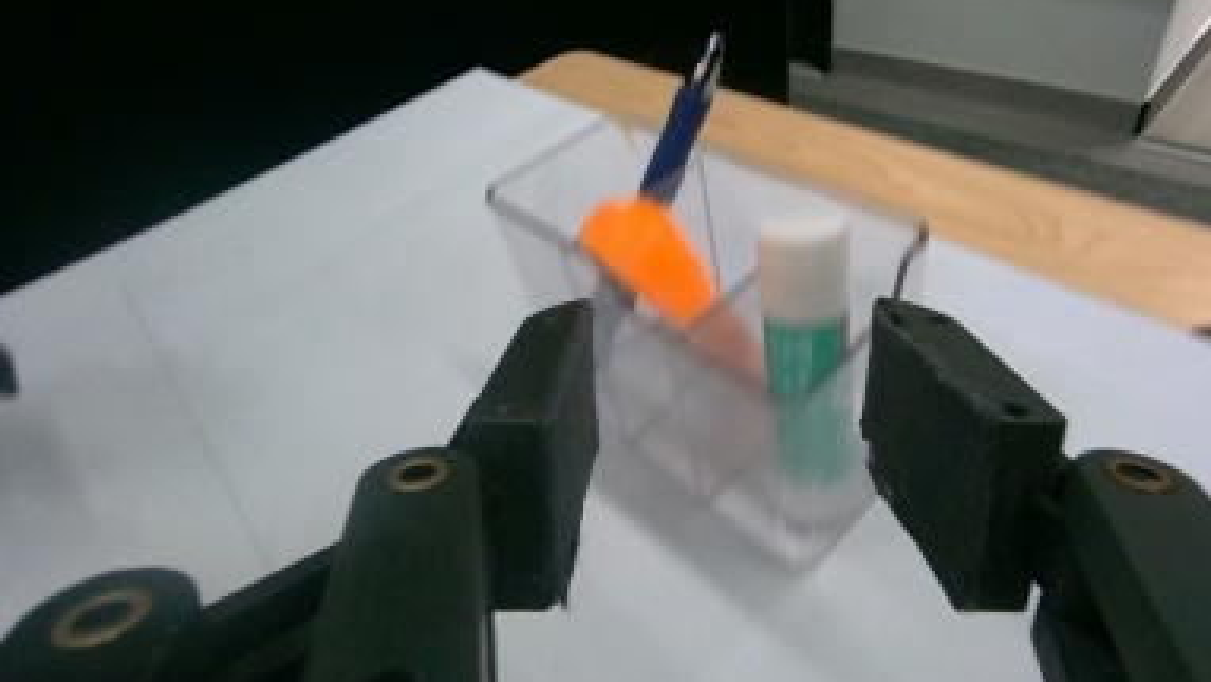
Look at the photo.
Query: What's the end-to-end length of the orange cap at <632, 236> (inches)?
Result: Roughly 1.7 in at its longest.
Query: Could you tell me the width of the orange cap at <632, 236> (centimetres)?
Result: About 2.2 cm, judging by the image.
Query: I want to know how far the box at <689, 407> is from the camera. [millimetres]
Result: Close to 200 mm.
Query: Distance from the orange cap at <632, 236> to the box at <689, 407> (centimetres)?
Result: It comes to 5.2 cm.
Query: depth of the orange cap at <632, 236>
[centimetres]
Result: About 18.9 cm.
